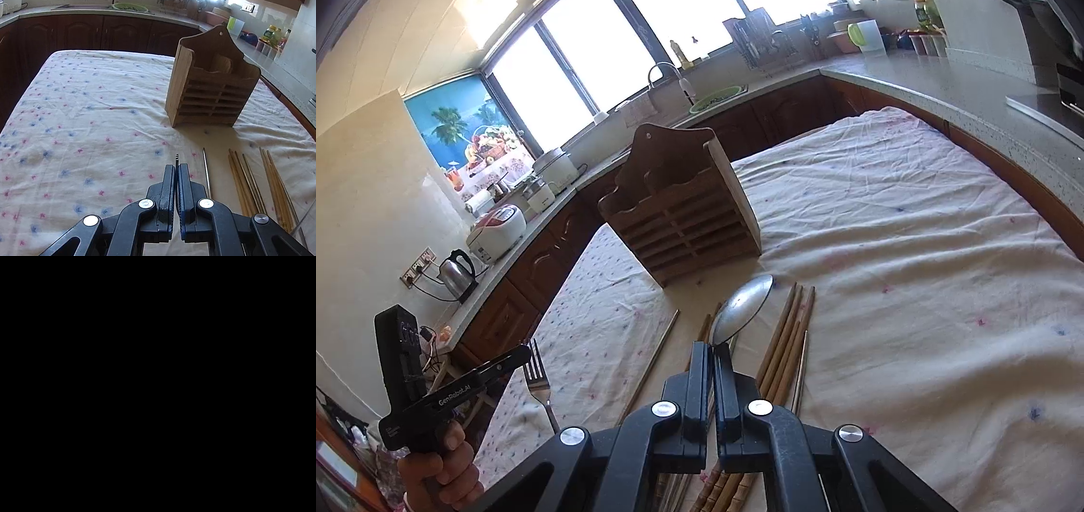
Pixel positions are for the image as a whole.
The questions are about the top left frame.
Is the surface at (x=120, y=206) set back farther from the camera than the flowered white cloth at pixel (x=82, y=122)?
no
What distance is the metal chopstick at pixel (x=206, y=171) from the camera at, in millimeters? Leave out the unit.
253
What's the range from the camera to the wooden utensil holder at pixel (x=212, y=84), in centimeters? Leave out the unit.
27.0
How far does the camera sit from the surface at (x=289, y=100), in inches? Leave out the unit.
20.1
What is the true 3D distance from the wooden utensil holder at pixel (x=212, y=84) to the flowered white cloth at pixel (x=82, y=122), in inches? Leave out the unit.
8.7
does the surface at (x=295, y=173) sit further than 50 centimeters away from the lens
no
